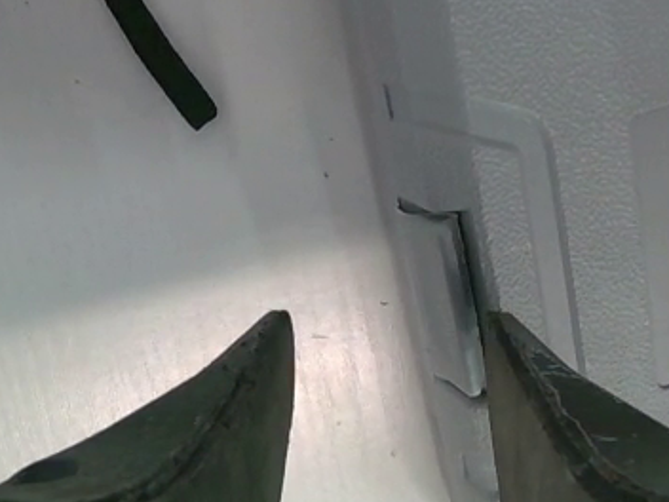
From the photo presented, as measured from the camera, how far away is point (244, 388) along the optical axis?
0.106 meters

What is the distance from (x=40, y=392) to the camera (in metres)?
0.183

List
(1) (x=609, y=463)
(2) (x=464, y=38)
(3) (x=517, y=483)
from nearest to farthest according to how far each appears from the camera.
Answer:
1. (1) (x=609, y=463)
2. (3) (x=517, y=483)
3. (2) (x=464, y=38)

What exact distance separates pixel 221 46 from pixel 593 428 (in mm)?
123

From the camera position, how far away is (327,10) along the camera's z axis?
17.4 cm

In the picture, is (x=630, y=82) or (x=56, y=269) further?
(x=56, y=269)

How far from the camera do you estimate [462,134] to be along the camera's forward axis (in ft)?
0.446

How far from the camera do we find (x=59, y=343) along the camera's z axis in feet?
0.593

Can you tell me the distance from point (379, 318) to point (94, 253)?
0.072 m

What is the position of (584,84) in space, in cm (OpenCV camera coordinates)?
(4.8, -3.2, 13.7)

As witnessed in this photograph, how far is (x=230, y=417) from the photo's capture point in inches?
3.77

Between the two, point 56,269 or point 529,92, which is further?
point 56,269

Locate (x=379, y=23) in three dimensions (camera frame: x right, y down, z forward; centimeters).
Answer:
(0.8, -4.2, 13.6)

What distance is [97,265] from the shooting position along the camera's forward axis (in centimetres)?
17.8

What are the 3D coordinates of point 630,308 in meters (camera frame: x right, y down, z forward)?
(0.062, 0.012, 0.151)

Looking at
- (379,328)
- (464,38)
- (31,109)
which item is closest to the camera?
(464,38)

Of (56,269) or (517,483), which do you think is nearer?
(517,483)

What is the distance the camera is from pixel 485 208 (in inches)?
5.49

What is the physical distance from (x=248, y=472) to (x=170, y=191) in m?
0.089

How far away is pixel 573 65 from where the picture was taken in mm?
136

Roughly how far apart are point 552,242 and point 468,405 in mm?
42

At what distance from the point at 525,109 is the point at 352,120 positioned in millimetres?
55
